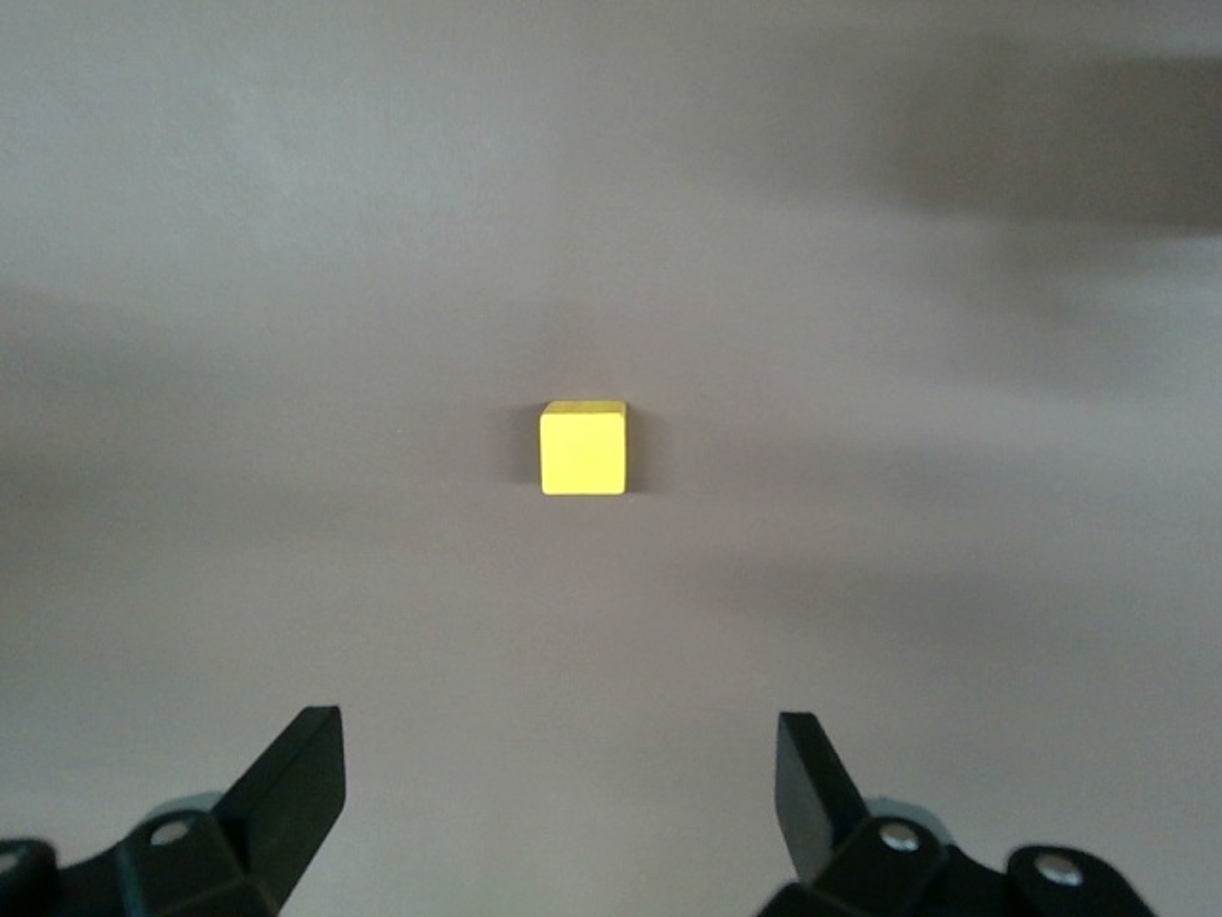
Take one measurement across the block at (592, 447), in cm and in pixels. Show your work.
True size ≈ 5.5 cm
Opposite edges: (539, 447), (631, 447)
Size in pixels = 631 - 539 = 92 px
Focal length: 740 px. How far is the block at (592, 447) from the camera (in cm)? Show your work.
Depth = focal length * true size / size in pixels = 740 * 5.5 / 92 = 44.2 cm
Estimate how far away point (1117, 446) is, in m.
0.478
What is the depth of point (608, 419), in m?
0.436
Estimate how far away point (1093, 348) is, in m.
0.463
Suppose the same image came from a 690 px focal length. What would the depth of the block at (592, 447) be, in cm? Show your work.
Depth = focal length * true size / size in pixels = 690 * 5.5 / 92 = 41.2 cm
